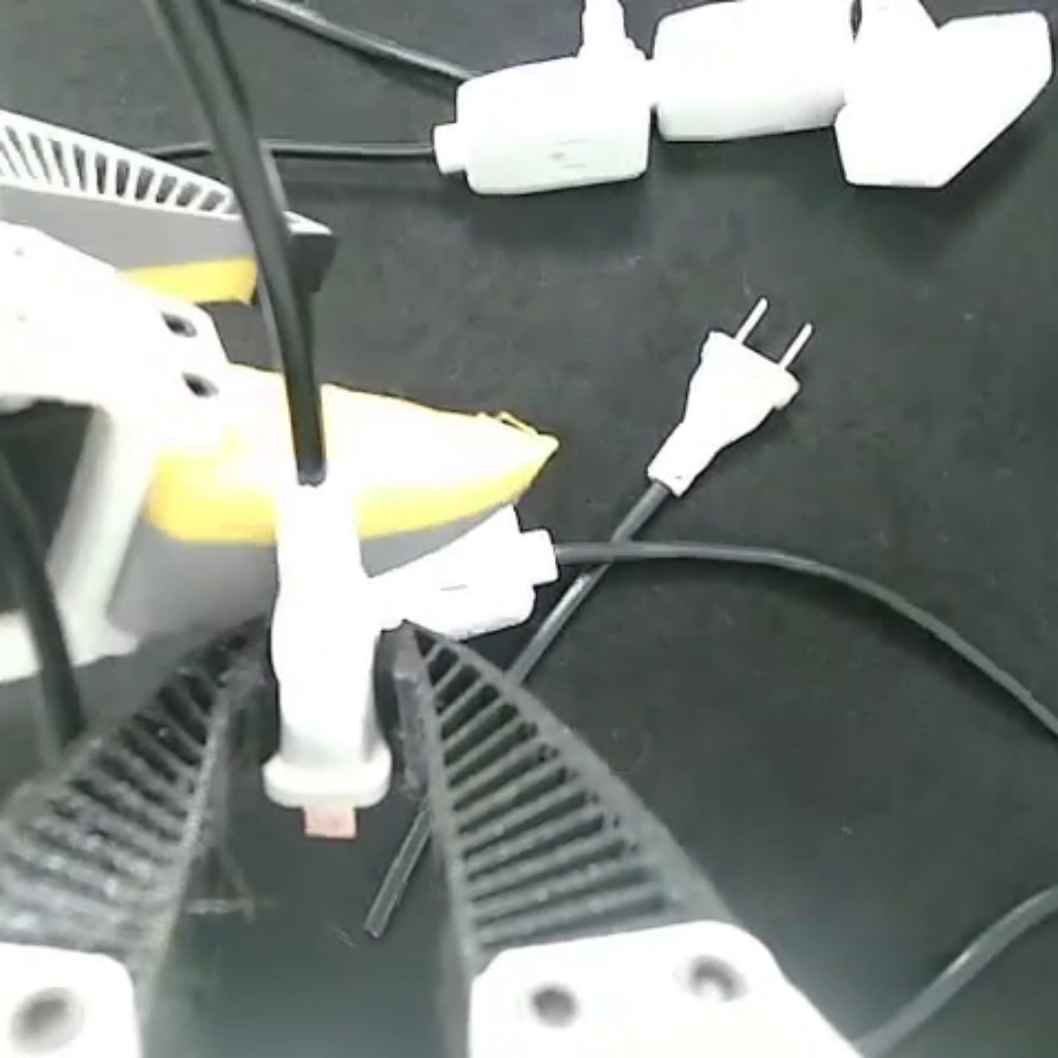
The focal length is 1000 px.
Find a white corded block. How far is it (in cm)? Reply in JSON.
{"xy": [933, 89], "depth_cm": 24.9}
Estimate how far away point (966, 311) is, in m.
0.258
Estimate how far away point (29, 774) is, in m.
0.258
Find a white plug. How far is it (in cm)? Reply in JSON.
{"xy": [737, 384], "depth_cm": 25.2}
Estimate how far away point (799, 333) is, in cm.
26.3
